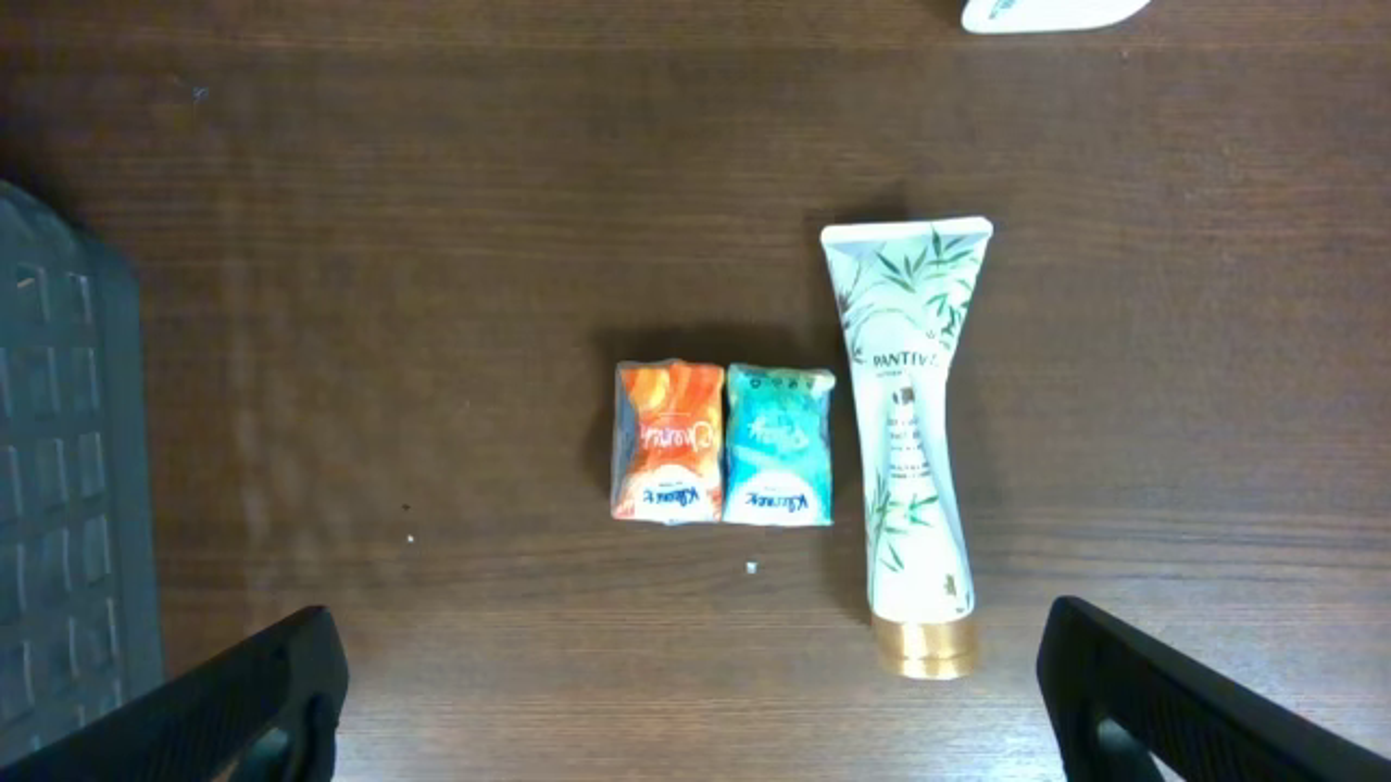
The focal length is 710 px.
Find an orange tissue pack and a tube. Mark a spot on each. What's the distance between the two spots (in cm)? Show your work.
Orange tissue pack: at (668, 415), depth ≈ 32.7 cm
Tube: at (905, 263), depth ≈ 32.3 cm
Offset in the image plane ≈ 12.9 cm
Depth offset = 32.7 − 32.3 = 0.4 cm
Total distance = √(offset in the image plane² + depth offset²) = √(12.9² + 0.4²) = 12.9 cm
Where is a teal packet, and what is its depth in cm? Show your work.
Pixel: (779, 398)
Edges: (777, 524), (780, 370)
Size in pixels = √((780 − 777)² + (524 − 370)²) = 154 px
True size ≈ 7.2 cm
Distance from the camera = focal length × true size / size in pixels = 710 × 7.2 / 154 = 33.2 cm
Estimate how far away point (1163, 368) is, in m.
0.36
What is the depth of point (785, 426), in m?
0.32
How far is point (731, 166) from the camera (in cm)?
35.1
